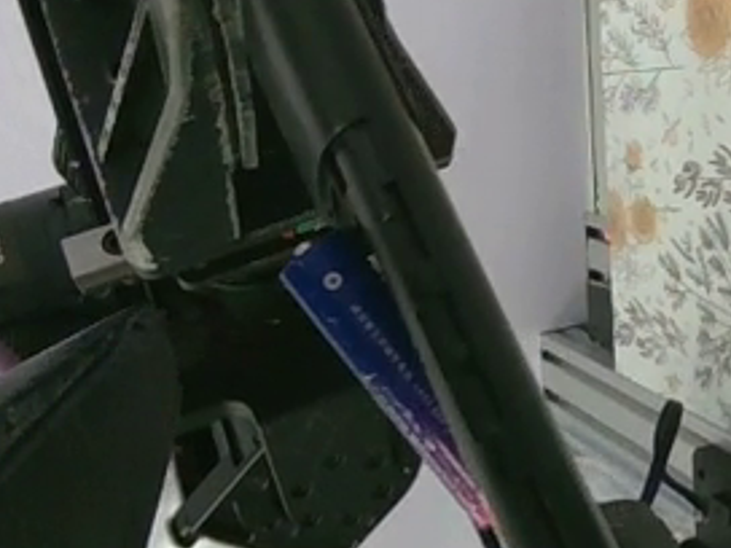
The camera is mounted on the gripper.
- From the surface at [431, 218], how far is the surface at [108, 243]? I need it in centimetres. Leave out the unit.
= 11.5
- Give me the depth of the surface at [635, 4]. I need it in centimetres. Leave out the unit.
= 64.8
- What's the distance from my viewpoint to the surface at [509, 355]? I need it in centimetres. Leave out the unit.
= 13.3
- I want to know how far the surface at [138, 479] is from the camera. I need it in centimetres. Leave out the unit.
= 14.0
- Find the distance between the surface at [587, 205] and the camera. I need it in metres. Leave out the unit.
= 0.780
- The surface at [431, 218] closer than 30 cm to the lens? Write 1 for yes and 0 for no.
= 1
